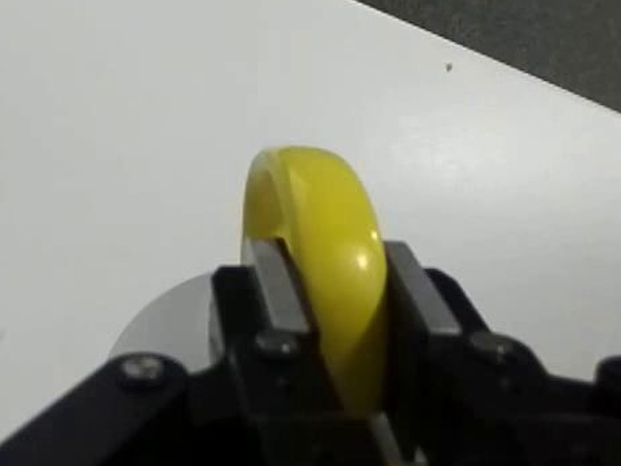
Depth to the point at column 19, row 401, please.
Answer:
approx. 0.306 m
The point at column 19, row 401 is how far from the point at column 201, row 50?
Answer:
approx. 0.152 m
What is the direct line distance between the point at column 51, row 110 and the point at column 536, row 7?
Answer:
approx. 2.464 m
Work out whether the point at column 536, row 7 or the point at column 51, row 110 is the more distant one.
Answer:
the point at column 536, row 7
Estimate how far from the lens the point at column 458, row 10 is.
Answer:
approx. 2.289 m
Now find how far the point at column 458, row 10 is from the point at column 610, row 264.
Answer:
approx. 1.662 m
